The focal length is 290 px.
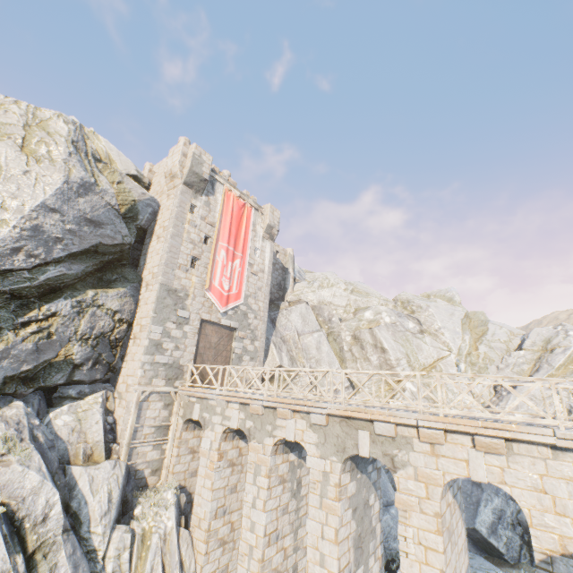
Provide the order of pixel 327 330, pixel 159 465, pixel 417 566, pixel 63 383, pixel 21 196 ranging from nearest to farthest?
1. pixel 417 566
2. pixel 21 196
3. pixel 63 383
4. pixel 159 465
5. pixel 327 330

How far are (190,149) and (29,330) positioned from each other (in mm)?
13284

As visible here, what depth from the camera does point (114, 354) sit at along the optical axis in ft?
48.4

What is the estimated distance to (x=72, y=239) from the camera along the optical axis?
1281cm

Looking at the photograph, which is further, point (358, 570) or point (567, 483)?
point (358, 570)

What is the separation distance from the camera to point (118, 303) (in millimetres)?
15039

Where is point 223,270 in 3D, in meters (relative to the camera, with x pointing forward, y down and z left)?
(19.02, -1.04, 4.19)

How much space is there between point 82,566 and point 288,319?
19.3 metres

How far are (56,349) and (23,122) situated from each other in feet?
34.6

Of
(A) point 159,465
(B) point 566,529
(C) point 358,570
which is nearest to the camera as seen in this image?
(B) point 566,529

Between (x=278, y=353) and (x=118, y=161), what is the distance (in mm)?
17424

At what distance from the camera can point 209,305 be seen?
1803cm

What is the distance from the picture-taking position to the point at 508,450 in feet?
23.9

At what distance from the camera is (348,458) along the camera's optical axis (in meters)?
9.86

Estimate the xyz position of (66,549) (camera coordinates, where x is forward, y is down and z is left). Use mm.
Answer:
(9141, 8384, 7013)

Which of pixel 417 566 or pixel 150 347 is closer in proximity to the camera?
pixel 417 566

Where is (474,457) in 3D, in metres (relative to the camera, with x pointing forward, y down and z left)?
(7.56, 4.53, -4.97)

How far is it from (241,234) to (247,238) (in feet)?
2.24

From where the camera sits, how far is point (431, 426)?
813 centimetres

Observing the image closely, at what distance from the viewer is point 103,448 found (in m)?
12.4

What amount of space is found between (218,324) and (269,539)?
36.9ft

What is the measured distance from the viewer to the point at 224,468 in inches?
514

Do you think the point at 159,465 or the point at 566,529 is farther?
the point at 159,465
